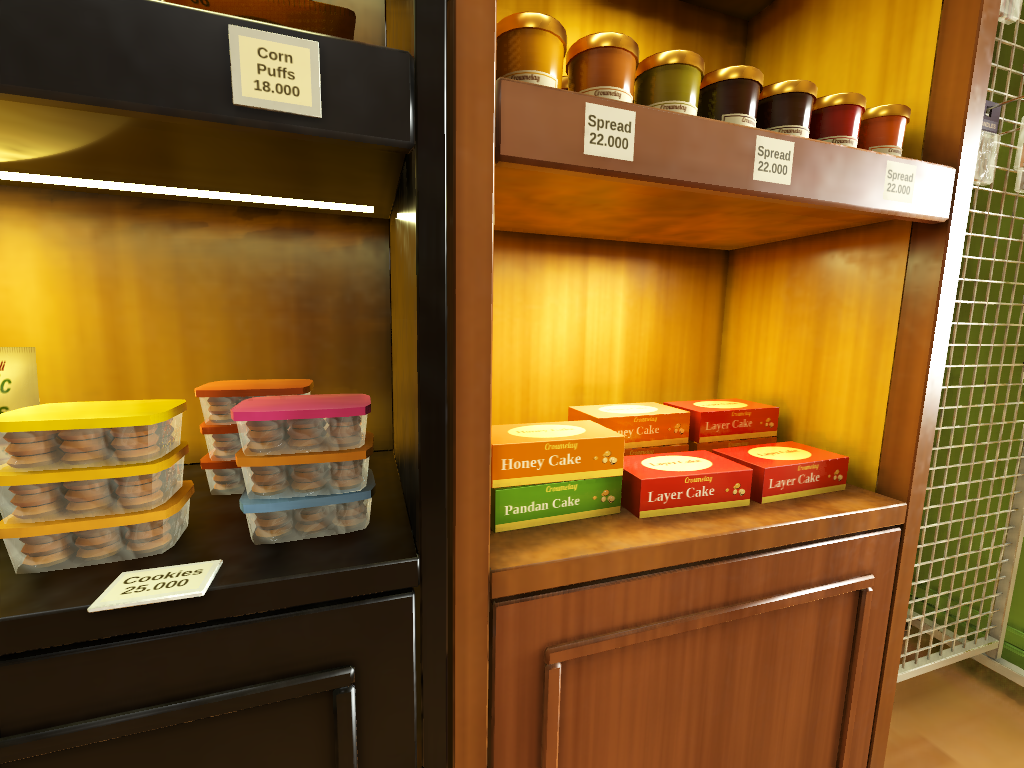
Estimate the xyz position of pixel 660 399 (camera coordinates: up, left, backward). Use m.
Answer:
(-0.030, -0.292, -0.876)

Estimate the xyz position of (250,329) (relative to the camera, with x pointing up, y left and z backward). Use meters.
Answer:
(0.077, 0.368, -0.627)

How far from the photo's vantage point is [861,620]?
594 mm

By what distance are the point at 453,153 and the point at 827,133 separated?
1.531 ft

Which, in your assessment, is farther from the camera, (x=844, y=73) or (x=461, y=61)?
(x=844, y=73)

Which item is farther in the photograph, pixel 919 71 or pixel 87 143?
pixel 919 71

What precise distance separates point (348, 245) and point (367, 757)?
60.5cm

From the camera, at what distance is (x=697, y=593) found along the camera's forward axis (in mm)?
504

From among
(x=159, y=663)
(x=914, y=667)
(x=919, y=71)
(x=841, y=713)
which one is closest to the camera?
(x=159, y=663)

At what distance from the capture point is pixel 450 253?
0.380 metres

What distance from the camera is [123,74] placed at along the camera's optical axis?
287 millimetres

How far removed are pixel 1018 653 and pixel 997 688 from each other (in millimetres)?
100

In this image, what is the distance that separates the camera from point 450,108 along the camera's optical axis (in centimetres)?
36.4

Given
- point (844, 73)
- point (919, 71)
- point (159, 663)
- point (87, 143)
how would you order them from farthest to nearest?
point (844, 73) > point (919, 71) > point (87, 143) > point (159, 663)

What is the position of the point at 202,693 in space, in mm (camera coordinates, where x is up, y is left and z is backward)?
(-245, 245, -353)

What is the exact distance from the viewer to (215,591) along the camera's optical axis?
13.55 inches

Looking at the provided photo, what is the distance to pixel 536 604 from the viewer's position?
0.439 meters

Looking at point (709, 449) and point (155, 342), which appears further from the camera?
point (709, 449)

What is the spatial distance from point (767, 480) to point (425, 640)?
0.464 metres

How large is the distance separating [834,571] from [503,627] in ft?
1.463

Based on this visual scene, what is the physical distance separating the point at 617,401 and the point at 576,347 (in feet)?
0.448

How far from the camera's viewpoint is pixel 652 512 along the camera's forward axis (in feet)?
1.773

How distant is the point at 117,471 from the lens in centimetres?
36.4
